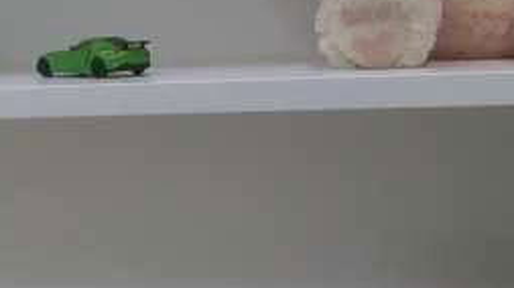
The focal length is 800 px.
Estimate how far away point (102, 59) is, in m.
0.489
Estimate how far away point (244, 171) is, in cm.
68.9
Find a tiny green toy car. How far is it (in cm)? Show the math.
Pixel: (98, 57)
Edges: (41, 57), (151, 57)
Size in the image = 151 - 41 = 110 px
Actual size: about 7.4 cm
Distance = focal length * actual size / size in the image = 800 * 7.4 / 110 = 53.8 cm
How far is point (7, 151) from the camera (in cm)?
71.5
